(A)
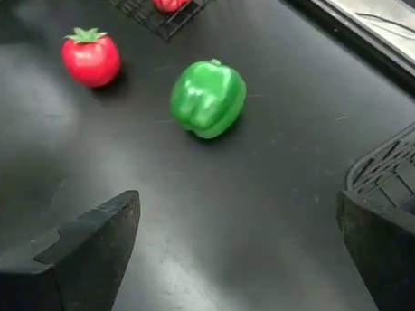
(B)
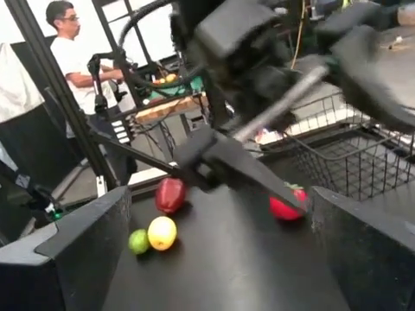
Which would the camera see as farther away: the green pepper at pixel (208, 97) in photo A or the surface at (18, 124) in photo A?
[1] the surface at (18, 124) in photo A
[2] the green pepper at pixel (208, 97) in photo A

1

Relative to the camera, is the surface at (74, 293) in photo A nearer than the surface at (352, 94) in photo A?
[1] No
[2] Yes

2

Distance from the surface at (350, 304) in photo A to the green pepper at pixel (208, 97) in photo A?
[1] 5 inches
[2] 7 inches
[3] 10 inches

3

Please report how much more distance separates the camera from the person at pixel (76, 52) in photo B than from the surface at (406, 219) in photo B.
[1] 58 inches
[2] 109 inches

1

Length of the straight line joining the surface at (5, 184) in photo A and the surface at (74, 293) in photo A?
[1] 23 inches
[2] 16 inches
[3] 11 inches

2

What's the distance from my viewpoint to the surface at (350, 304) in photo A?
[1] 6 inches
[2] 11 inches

2

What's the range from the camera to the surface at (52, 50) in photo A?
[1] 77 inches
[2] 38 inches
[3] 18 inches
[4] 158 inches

3

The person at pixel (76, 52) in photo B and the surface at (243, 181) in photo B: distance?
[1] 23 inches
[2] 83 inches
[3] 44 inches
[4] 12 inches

2

